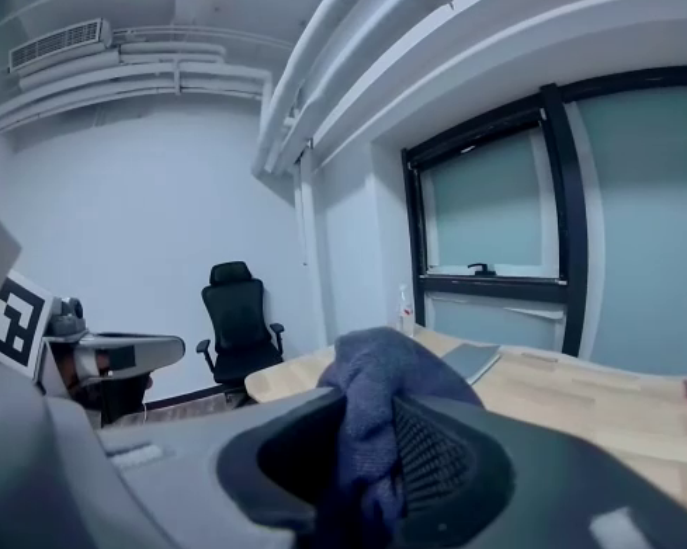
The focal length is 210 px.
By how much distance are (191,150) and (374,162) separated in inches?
65.02

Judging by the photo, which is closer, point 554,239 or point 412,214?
point 554,239

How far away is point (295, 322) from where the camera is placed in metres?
2.07

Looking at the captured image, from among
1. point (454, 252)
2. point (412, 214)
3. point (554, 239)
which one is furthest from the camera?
point (412, 214)

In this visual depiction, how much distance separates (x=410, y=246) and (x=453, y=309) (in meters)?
0.49

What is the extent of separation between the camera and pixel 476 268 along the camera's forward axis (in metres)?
1.04

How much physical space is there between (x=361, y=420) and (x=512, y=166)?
48.46 inches

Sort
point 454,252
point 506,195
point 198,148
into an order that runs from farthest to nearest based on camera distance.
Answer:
1. point 198,148
2. point 454,252
3. point 506,195

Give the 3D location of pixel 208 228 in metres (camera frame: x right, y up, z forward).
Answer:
(-1.175, 0.406, 1.703)

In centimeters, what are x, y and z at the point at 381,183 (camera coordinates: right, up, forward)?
(22.2, 56.0, 122.7)

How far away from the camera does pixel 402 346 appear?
10.5 cm

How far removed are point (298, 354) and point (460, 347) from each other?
1.76 m

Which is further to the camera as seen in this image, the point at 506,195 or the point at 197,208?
the point at 197,208

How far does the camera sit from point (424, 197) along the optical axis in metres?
1.30

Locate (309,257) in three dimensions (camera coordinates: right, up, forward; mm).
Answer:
(-271, 135, 1701)

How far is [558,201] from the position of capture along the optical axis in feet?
2.00

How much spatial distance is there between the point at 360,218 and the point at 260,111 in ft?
5.59

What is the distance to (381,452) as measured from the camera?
0.266 feet

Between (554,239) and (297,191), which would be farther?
(297,191)

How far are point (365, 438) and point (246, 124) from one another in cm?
252.0

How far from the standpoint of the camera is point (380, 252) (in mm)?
1234

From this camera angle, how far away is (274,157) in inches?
67.79

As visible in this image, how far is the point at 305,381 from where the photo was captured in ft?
2.07
